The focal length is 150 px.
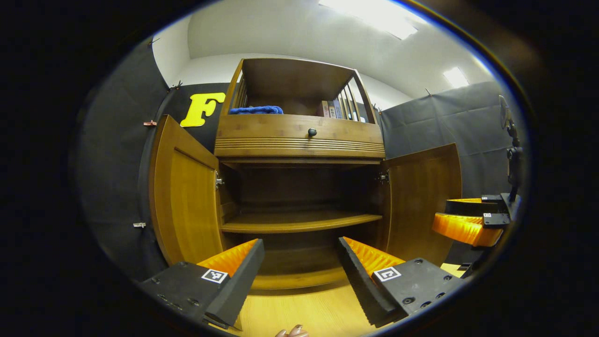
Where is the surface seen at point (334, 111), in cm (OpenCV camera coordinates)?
(20.8, -38.1, 77.4)

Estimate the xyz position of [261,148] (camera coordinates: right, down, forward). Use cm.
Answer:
(-10.3, -7.1, 41.2)

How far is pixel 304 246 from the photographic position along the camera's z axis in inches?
30.37

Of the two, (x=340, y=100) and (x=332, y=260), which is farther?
(x=340, y=100)

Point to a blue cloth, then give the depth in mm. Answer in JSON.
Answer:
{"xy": [255, 110], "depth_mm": 481}

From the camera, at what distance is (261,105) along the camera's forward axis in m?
0.865

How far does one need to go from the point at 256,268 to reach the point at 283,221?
0.396m

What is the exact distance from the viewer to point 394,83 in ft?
5.998

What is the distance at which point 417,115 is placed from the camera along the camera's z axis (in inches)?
37.59

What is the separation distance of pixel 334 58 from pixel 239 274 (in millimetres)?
2498

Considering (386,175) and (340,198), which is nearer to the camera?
(386,175)

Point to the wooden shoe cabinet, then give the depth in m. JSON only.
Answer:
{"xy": [299, 140], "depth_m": 0.436}

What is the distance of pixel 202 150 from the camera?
0.904 feet

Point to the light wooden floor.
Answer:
(304, 314)

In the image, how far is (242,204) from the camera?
0.727 m

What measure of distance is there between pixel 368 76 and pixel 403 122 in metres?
1.464

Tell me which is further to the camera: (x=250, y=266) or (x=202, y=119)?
(x=202, y=119)

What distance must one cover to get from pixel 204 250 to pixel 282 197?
1.777ft

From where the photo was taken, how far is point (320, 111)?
81.0 cm

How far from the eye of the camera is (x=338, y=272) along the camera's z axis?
491mm
